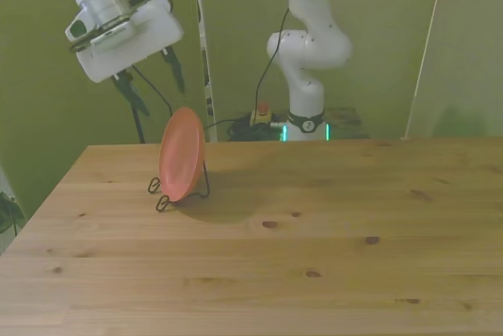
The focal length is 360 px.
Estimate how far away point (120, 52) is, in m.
0.673
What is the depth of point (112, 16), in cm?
62.3
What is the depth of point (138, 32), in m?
0.658
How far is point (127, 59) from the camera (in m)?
0.680
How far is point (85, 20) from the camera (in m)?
0.629
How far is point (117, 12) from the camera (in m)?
0.624
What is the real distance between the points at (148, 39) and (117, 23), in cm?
5.7
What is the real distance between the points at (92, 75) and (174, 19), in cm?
19.1
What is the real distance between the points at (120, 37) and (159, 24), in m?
0.078
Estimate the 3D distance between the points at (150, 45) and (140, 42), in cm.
1.8
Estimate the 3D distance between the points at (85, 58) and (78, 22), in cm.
6.7
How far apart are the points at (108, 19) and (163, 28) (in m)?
0.092
